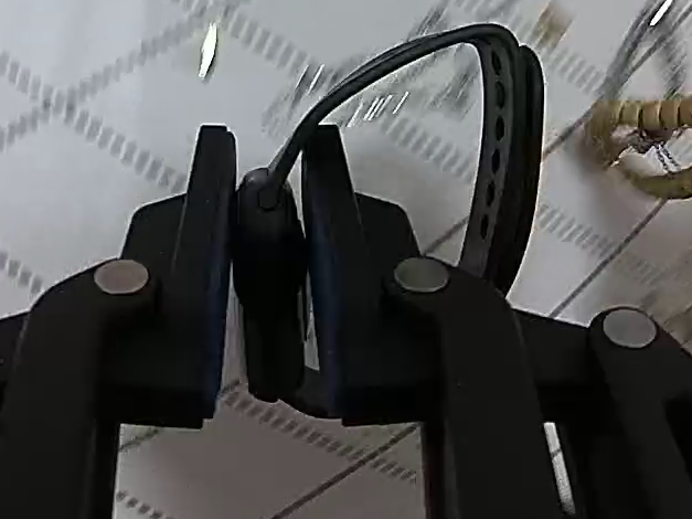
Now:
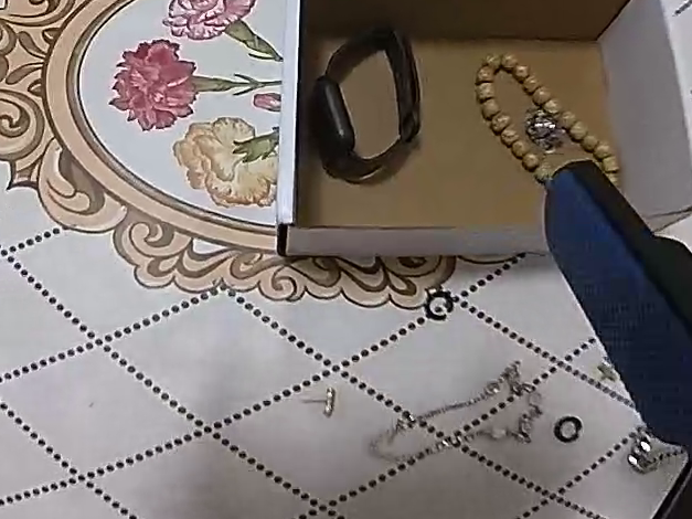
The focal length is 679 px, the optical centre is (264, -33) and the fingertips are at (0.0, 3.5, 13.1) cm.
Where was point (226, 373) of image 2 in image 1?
[77, 22]
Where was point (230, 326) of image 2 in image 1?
out of view
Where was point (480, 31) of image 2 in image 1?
out of view
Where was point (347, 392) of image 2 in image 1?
[232, 40]
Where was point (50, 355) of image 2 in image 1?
out of view
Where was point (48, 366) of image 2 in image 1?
out of view
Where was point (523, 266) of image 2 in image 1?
out of view
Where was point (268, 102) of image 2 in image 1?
out of view
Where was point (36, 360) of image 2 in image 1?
out of view
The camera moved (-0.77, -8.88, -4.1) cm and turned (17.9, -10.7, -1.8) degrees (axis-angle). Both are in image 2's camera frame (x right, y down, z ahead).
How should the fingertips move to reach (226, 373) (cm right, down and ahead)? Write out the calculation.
In image 1: (77, 22)
Lens distortion: too large to triangulate
Depth by eye ~ 25.8 cm
Right of the camera ~ -1.6 cm
Down from the camera ~ 17.7 cm
From the fingertips = (right, down, depth) - fingertips = (-1.6, 17.7, 25.8) - (0.0, 3.5, 13.1) = (-1.6, 14.2, 12.7) cm
Between the fingers? no
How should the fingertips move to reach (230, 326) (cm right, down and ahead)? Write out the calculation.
In image 1: out of view, so can't triangulate
Depth by eye ~ 27.1 cm
Right of the camera ~ -1.5 cm
Down from the camera ~ 15.9 cm
From the fingertips = (right, down, depth) - fingertips = (-1.5, 15.9, 27.1) - (0.0, 3.5, 13.1) = (-1.5, 12.4, 14.0) cm
Between the fingers? no
